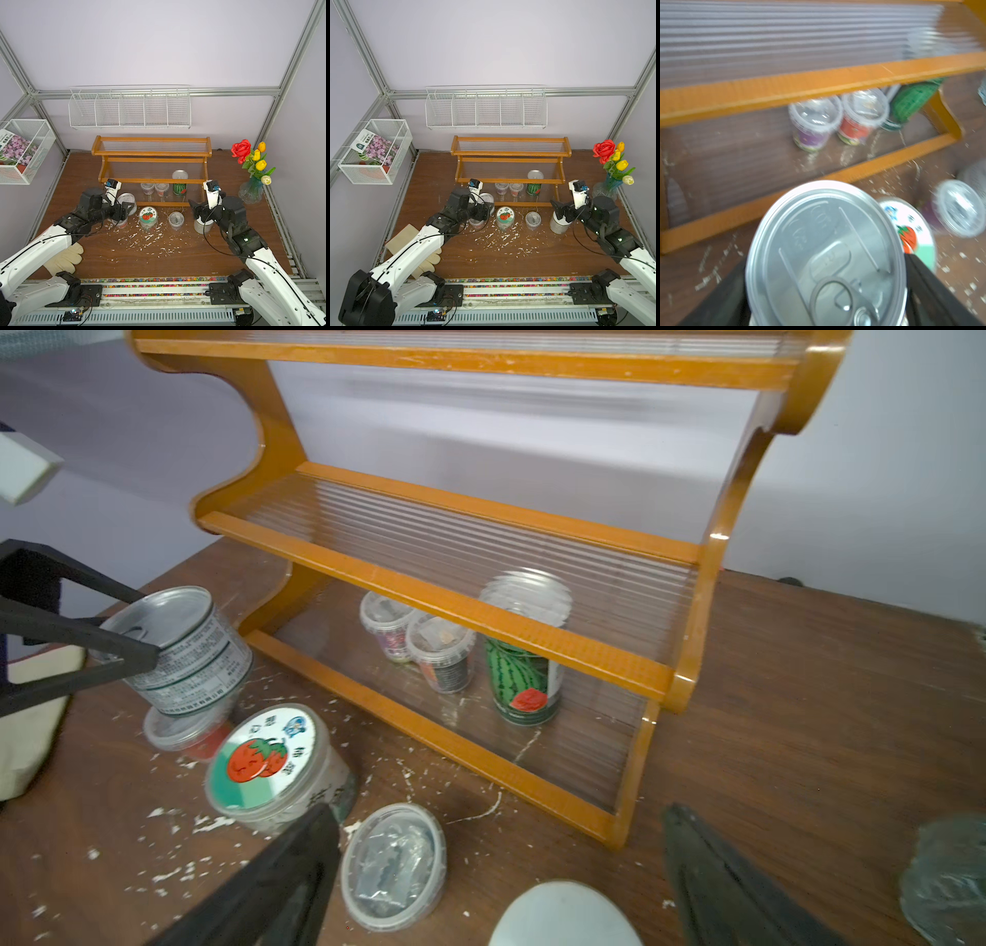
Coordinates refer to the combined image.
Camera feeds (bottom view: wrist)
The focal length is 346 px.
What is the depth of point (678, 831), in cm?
8.6
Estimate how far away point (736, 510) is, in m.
0.218
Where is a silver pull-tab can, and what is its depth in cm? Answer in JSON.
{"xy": [180, 650], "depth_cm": 23.3}
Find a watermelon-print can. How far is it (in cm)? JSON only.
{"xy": [526, 671], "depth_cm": 28.1}
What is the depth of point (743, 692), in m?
0.367
